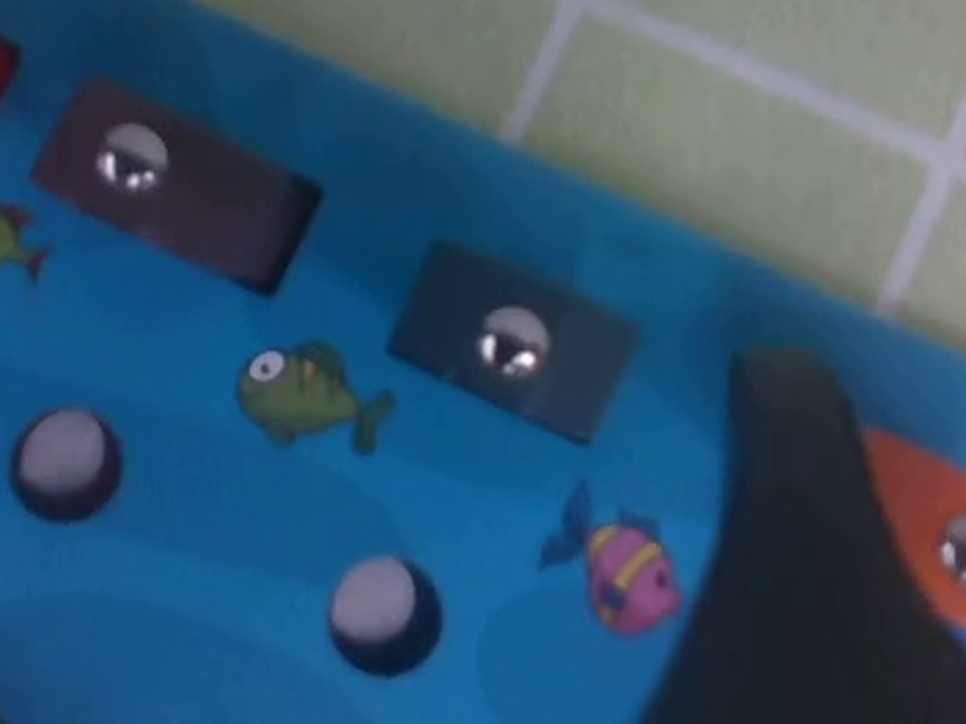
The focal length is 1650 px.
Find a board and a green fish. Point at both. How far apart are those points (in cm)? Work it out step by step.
Board: pixel (89, 604), depth: about 18.4 cm
Green fish: pixel (297, 393), depth: about 18.6 cm
Offset across the image: about 3.2 cm
Depth offset = 18.6 - 18.4 = 0.2 cm
Distance = sqrt(offset across the image^2 + depth offset^2) = sqrt(3.2^2 + 0.2^2) = 3.2 cm
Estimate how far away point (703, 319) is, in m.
0.186
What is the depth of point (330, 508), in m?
0.185
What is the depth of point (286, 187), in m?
0.187
